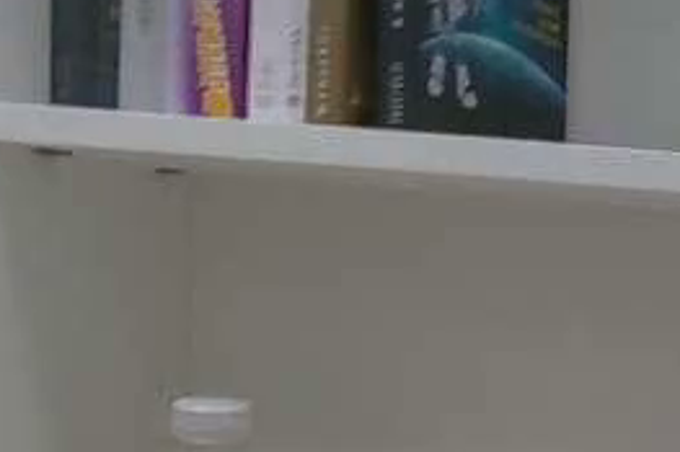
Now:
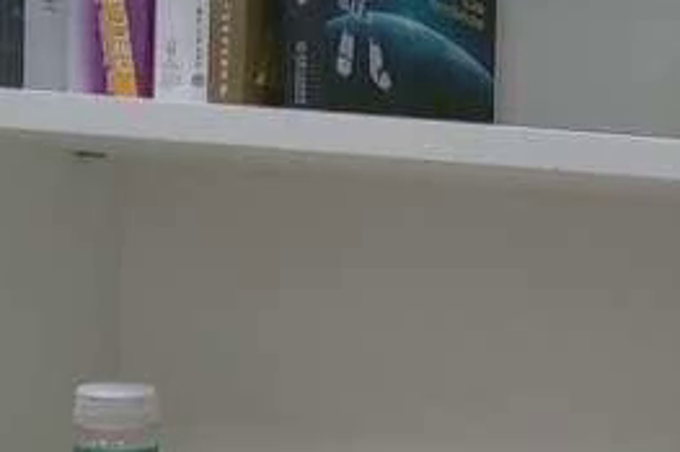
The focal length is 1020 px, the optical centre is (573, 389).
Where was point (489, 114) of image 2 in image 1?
[561, 132]
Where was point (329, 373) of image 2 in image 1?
[400, 386]
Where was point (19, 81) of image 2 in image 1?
[115, 102]
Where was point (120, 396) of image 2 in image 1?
[216, 411]
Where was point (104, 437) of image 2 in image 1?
out of view
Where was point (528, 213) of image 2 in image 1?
[598, 228]
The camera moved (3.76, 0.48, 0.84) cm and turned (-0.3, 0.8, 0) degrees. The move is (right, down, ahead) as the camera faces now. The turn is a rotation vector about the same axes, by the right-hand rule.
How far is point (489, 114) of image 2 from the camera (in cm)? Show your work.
Match in image 1: (561, 132)
Lens distortion: small
Without the rotation = (561, 132) rotated by (0.3, -0.8, 0) degrees = (547, 126)
Parallax in x = 547 - 489 = 58 px
Pixels from centre = 547 - 573 = -26 px
Depth = (focal length * move right - pixels from centre * move ahead) / parallax = (1020 * 3.76 - (-26) * 0.84) / 58 = (3835.2 - (-21.84)) / 58 = 3857.04 / 58 = 66.5 cm
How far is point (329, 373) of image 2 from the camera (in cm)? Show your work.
Match in image 1: (400, 386)
Lens distortion: small
Without the rotation = (400, 386) rotated by (0.3, -0.8, 0) degrees = (385, 381)
Parallax in x = 385 - 329 = 56 px
Pixels from centre = 385 - 573 = -188 px
Depth = (focal length * move right - pixels from centre * move ahead) / parallax = (1020 * 3.76 - (-188) * 0.84) / 56 = (3835.2 - (-157.92)) / 56 = 3993.12 / 56 = 71.3 cm
